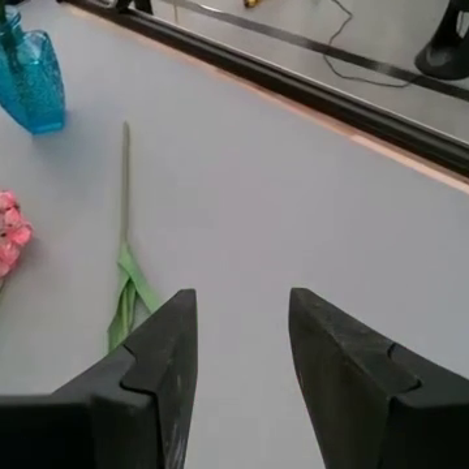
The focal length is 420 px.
best vertical move in the frame to get away from the blue vase: down
Relative to the gripper, the blue vase is on the left.
